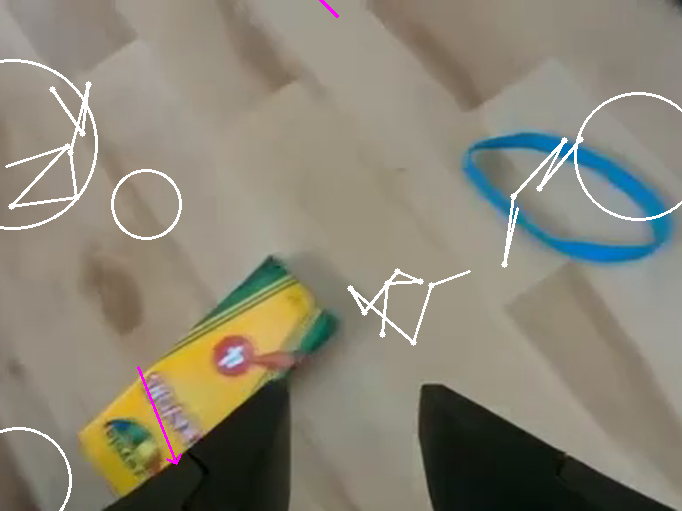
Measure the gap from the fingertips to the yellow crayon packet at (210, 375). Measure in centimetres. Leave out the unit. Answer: 10.0
